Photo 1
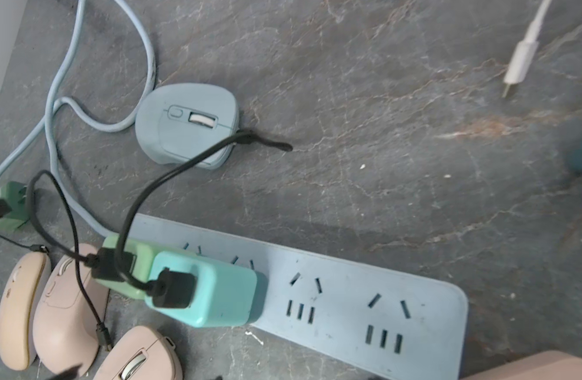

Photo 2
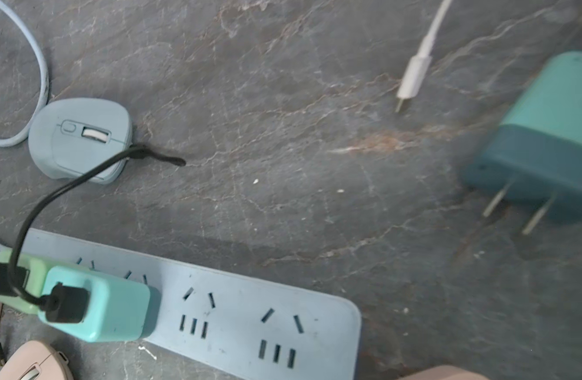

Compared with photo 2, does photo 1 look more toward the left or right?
left
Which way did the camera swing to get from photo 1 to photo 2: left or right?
right
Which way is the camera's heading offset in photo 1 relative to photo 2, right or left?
left
